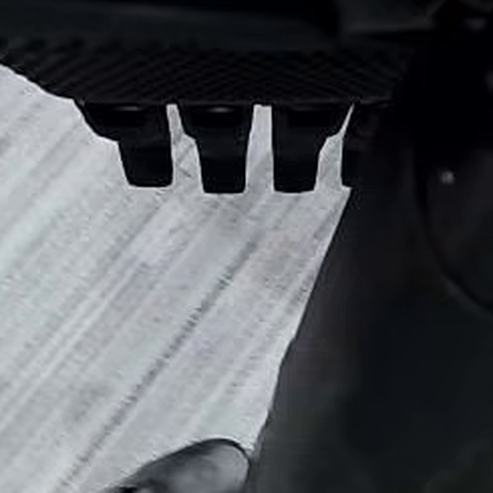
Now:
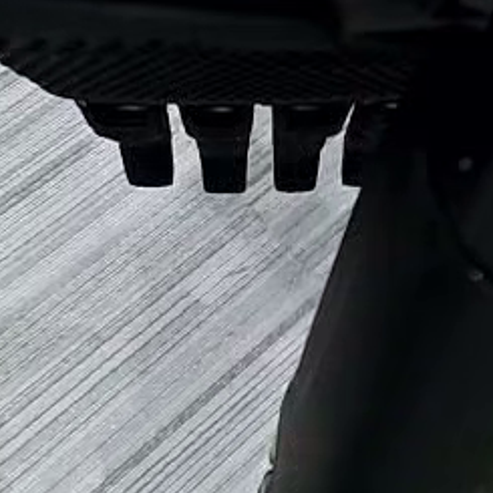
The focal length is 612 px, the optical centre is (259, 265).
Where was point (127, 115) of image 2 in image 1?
on the gripper
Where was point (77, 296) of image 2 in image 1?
[26, 283]
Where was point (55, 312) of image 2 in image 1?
[7, 303]
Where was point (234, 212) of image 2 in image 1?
hidden
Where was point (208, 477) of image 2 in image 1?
[186, 421]
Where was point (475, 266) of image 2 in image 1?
on the gripper
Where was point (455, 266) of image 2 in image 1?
on the gripper
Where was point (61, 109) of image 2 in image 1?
out of view
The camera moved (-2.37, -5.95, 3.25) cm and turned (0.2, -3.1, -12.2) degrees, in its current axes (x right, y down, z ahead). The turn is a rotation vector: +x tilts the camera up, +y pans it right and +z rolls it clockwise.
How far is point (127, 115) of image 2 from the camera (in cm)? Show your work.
Same point in image 1: it moves with the camera, so can't triangulate
Estimated depth: about 11.6 cm
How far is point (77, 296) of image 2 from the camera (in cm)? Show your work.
Same point in image 1: (26, 283)
Lens distortion: small
With the camera's turn undone = (26, 283) rotated by (-0.2, 3.1, 12.2) degrees = (64, 240)
Disparity in y = 240 - 296 = -56 px
Pixels from centre = 240 - 265 = -25 px
Depth = (focal length * move down - pixels from centre * move ahead) / disparity = (612 * (-5.95) - (-25) * 3.25) / (-56) = (-3641.4 - (-81.25)) / (-56) = -3560.15 / (-56) = 63.6 cm
